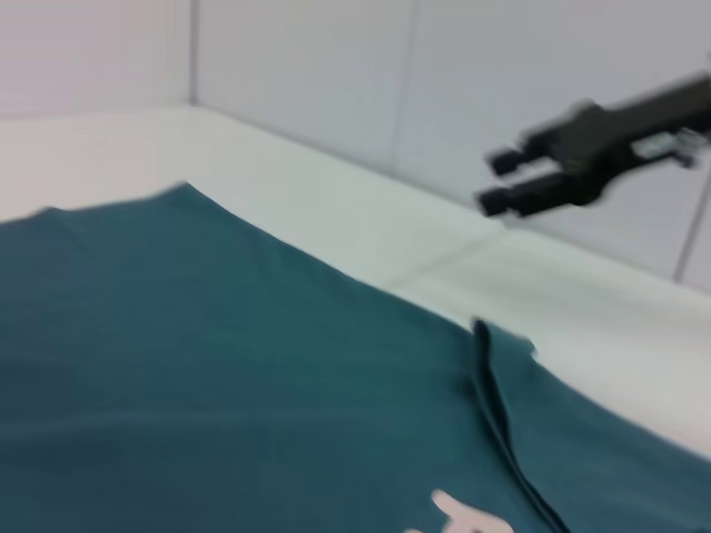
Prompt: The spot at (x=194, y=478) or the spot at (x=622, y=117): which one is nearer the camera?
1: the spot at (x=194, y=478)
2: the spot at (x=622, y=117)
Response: 1

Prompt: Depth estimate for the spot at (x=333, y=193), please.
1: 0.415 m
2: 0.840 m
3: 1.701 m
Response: 2

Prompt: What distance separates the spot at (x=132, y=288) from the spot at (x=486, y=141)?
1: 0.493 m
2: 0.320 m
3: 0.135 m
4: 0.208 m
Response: 1

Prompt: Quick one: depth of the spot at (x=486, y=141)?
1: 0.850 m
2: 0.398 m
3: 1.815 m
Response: 1

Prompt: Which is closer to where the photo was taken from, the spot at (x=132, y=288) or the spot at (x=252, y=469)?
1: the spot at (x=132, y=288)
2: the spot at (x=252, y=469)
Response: 2

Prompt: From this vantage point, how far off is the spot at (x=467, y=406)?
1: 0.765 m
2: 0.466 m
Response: 2

